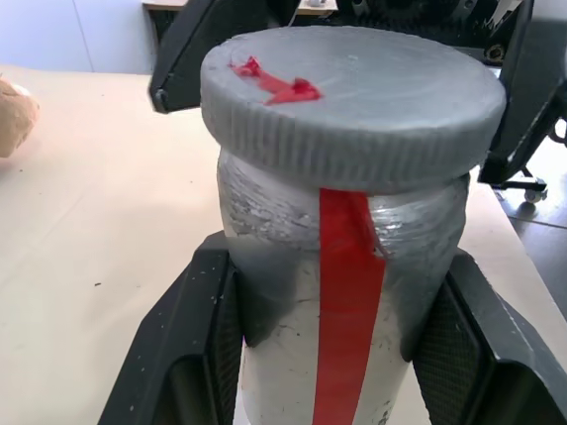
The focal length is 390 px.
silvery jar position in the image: 315,302
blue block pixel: not in frame
